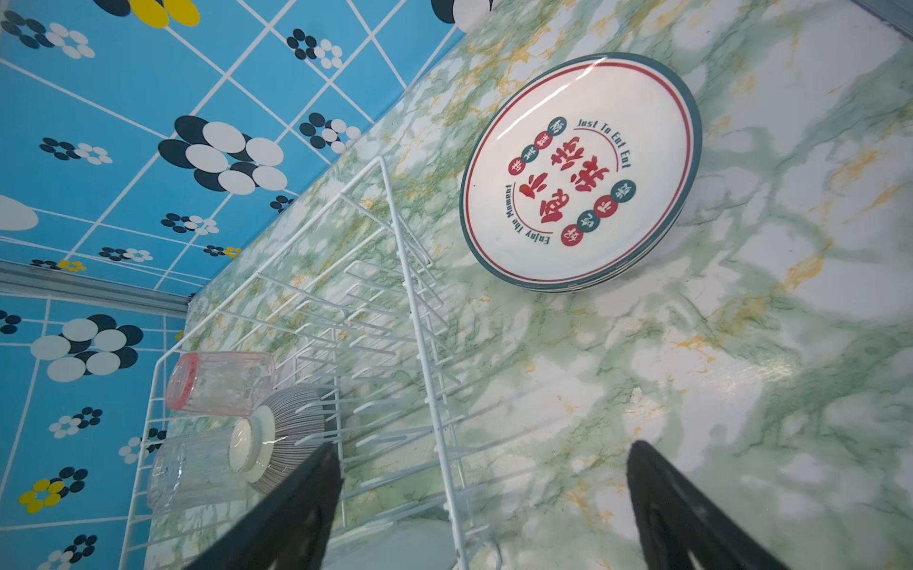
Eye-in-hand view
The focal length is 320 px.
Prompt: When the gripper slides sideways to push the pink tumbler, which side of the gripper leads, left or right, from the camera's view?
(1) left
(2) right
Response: (1)

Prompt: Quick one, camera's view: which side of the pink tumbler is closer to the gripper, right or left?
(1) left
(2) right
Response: (2)

